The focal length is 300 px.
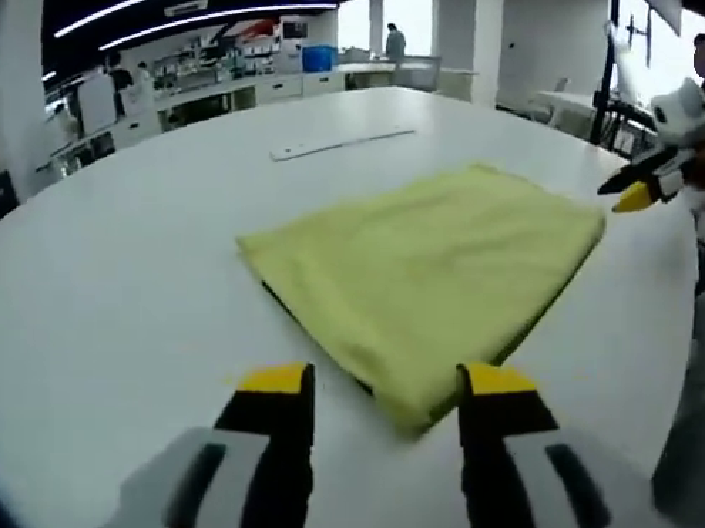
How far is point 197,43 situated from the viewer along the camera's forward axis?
4.25 m

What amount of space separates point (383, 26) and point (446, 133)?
6.16m

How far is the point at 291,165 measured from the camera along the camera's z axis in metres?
0.44

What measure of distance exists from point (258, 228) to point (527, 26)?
208.11 inches

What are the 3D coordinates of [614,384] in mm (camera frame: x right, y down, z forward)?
(173, 88, 133)

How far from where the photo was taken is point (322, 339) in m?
0.19

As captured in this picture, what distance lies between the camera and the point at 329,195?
0.35 metres

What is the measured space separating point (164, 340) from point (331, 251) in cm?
16.2

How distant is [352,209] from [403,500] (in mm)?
267

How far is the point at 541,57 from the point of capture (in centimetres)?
309.6

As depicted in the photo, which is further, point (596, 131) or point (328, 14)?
point (328, 14)

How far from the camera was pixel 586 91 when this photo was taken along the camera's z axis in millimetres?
2817

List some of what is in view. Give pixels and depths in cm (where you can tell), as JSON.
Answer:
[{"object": "flat white strip", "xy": [341, 144], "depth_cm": 50.4}, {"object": "folded yellow-green garment", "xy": [426, 255], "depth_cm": 25.2}, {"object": "white round table", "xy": [98, 305]}]

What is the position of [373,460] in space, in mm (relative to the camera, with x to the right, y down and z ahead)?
(8, 102, 132)

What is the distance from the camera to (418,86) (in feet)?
7.98

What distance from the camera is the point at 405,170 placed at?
403mm

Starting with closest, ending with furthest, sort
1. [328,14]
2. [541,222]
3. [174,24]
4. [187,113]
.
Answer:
[541,222]
[187,113]
[174,24]
[328,14]

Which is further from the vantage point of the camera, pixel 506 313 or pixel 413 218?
pixel 413 218
